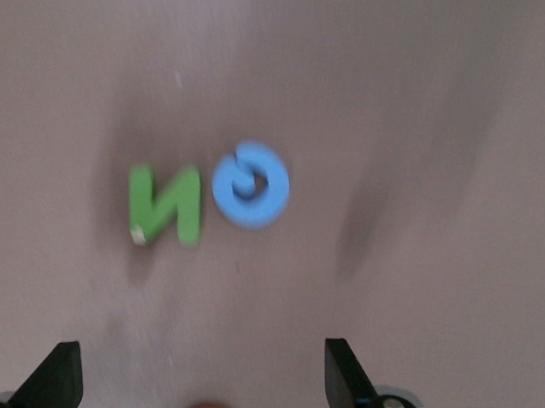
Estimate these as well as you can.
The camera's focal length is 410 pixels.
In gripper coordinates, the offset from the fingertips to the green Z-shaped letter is 0.023 m left, 0.050 m up and 0.018 m forward.
